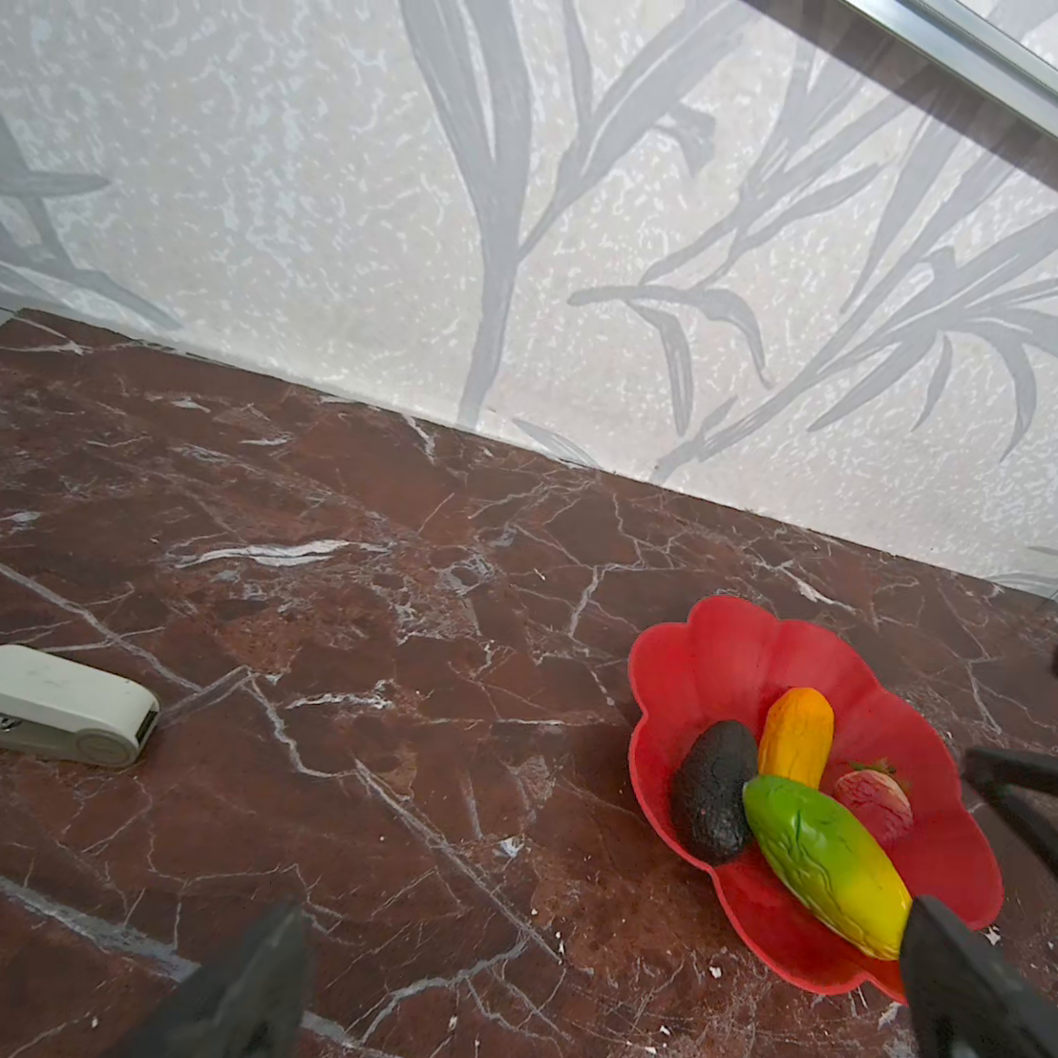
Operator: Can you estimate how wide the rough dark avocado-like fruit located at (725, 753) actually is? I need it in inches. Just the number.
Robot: 1.5
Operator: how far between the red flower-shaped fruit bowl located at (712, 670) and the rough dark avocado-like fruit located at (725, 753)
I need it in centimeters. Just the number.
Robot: 9.1
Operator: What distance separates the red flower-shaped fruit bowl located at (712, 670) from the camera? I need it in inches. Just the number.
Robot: 18.2
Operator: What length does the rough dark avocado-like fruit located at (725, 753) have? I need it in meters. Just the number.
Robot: 0.078
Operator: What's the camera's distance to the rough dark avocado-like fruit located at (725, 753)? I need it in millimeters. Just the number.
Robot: 379
